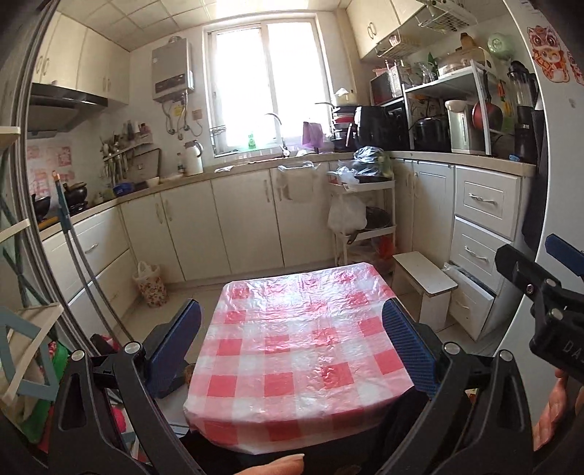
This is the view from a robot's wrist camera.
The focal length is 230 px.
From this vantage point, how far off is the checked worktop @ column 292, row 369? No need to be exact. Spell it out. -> three hundred eighty-five millimetres
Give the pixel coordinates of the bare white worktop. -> no bare white worktop in this image
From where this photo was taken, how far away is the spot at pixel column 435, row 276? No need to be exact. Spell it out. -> eight hundred forty millimetres
